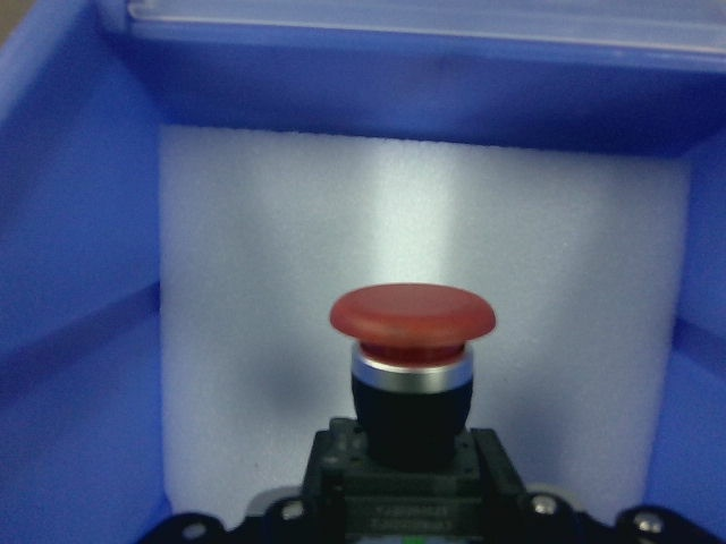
**Question:** I need to line up with the blue bin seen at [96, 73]. How far sideways, in centimetres? No need to be exact. Write numbers in words.
**Answer:** Eight centimetres to the left.

**Question:** Measure the gap from the fingertips to the red button. [centimetres] No need to be exact. Write numbers in words.
**Answer:** Six centimetres.

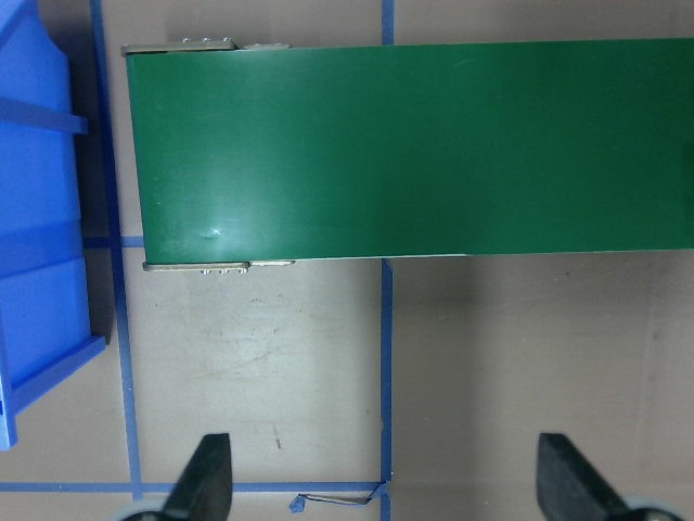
**Question:** I need to line up with the blue bin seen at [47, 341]. How far sideways, in centimetres? No need to be exact. Write numbers in words.
**Answer:** Twenty-five centimetres to the left.

